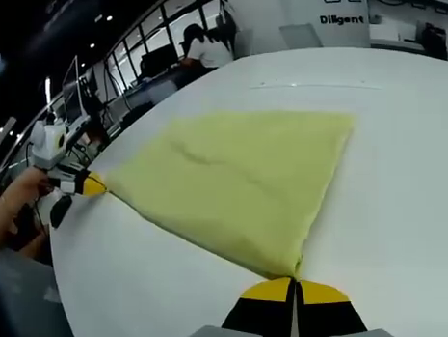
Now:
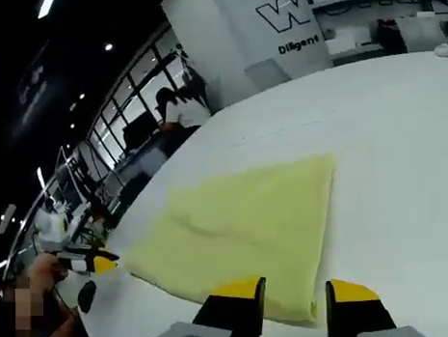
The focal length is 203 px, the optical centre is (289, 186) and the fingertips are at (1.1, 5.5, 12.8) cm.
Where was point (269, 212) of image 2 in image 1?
[273, 152]
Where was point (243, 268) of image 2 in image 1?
[233, 204]
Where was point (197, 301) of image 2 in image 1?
[166, 228]
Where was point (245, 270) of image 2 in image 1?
[235, 206]
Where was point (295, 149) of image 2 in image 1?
[314, 101]
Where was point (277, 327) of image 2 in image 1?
[253, 277]
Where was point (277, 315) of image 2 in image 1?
[256, 263]
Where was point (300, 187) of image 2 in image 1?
[311, 136]
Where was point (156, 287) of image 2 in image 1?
[129, 206]
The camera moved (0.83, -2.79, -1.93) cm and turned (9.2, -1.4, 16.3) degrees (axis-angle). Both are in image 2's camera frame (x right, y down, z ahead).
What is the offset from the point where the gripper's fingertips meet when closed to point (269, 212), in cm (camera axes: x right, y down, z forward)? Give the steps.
In image 1: (273, 152)
Lens distortion: small
With the camera's turn undone = (273, 152) rotated by (-9.2, 1.4, -16.3) degrees = (274, 190)
Shift in y = 190 - 212 = -22 px
Pixels from centre = 190 - 186 = 4 px
Depth = (focal length × move down - pixels from centre × move ahead) / shift = (203 × (-2.79) - 4 × (-1.93)) / (-22) = (-566.37 - (-7.72)) / (-22) = -558.65 / (-22) = 25.4 cm
Right of the camera = (x - centre x) × depth / focal length = (269 - 289) × 25.4 / 203 = -2.5 cm
Down from the camera = (y - centre y) × depth / focal length = (212 - 186) × 25.4 / 203 = 3.3 cm
From the fingertips = (right, down, depth) - fingertips = (-2.5, 3.3, 25.4) - (1.1, 5.5, 12.8) = (-3.6, -2.2, 12.6) cm
If I closed now, would that point be between the fingertips? no
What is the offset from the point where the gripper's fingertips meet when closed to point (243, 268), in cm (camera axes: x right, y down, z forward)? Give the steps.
In image 1: (233, 204)
Lens distortion: too large to triangulate
Depth ≈ 20.0 cm
Right of the camera ≈ -4.9 cm
Down from the camera ≈ 8.8 cm
From the fingertips = (right, down, depth) - fingertips = (-4.9, 8.8, 20.0) - (1.1, 5.5, 12.8) = (-6.0, 3.3, 7.2) cm
If I closed now, would that point be between the fingertips? no
